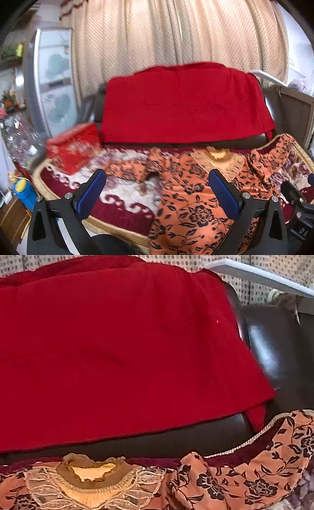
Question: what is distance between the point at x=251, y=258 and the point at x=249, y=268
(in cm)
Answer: 44.1 cm.

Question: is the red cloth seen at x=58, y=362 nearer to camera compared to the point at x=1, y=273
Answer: Yep.

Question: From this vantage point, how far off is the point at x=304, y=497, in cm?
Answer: 51.4 cm.

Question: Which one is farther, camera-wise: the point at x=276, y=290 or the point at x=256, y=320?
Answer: The point at x=276, y=290.

